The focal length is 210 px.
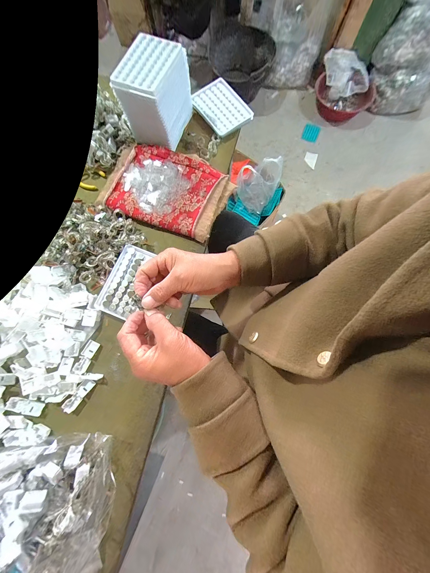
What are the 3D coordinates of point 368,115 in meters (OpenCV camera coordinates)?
(0.934, -1.043, 1.270)

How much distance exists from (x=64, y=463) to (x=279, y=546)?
29.9cm

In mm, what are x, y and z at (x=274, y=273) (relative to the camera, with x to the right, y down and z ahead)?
(84, -18, 293)

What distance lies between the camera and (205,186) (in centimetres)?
42.1

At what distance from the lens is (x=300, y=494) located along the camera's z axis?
6.34 inches

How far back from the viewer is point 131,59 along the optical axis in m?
0.365

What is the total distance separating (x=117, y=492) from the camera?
0.314 metres

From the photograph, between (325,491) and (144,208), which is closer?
(325,491)

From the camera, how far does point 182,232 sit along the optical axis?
1.335 ft

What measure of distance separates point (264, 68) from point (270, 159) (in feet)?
3.128

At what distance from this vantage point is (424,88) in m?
1.144

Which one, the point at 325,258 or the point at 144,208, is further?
the point at 144,208

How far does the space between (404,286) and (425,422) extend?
0.073 metres

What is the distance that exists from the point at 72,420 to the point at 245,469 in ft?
0.951

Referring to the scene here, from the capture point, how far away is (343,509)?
138mm

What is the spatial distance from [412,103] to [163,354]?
1.978 m

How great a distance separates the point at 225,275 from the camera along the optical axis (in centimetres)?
26.7

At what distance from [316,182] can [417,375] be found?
1438mm

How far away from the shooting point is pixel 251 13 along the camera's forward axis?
138.9 cm

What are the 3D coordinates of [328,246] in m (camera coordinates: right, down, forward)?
(0.157, -0.055, 0.289)

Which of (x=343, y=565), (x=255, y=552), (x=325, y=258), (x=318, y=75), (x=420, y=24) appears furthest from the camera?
(x=318, y=75)

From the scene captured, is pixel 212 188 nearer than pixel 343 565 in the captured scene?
No

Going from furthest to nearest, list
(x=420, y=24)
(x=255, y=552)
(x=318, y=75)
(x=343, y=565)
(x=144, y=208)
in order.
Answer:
1. (x=318, y=75)
2. (x=420, y=24)
3. (x=144, y=208)
4. (x=255, y=552)
5. (x=343, y=565)
